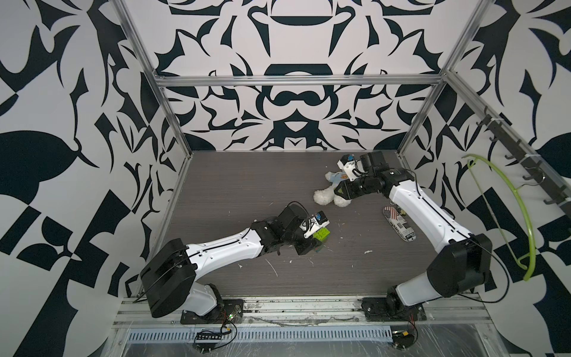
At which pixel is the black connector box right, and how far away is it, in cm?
(400, 338), 73.8 cm
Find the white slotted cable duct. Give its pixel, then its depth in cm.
(315, 332), 72.0 cm
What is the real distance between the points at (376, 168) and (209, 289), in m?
0.590
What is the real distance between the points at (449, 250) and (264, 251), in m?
0.404
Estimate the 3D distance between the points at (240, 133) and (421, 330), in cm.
108.0
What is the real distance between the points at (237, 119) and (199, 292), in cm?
79.6
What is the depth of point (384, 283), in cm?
81.8
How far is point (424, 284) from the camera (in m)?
0.544
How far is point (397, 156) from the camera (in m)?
1.240
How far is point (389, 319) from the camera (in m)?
0.736
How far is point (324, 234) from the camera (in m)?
0.802
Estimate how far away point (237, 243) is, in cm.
52.5
